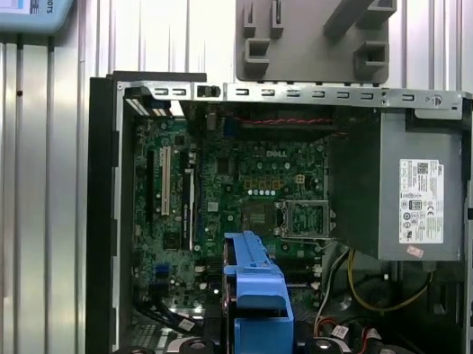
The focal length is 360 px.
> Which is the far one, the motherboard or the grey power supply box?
The motherboard is the more distant one.
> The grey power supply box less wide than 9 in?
yes
